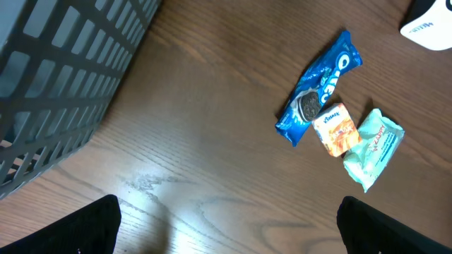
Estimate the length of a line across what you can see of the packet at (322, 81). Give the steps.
Physical span ≈ 17.3 cm
Edge pixels: (280, 133), (352, 45)
Span in pixels = sqrt((352 - 280)^2 + (133 - 45)^2) = 114 px
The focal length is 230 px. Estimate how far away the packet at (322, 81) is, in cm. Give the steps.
Distance from the camera = focal length * physical span / span in pixels = 230 * 17.3 / 114 = 34.9 cm
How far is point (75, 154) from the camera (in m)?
0.345
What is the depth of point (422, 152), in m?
0.414
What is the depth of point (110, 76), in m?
0.273
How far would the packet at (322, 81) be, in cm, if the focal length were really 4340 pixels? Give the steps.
Distance from the camera = focal length * physical span / span in pixels = 4340 * 17.3 / 114 = 658.6 cm
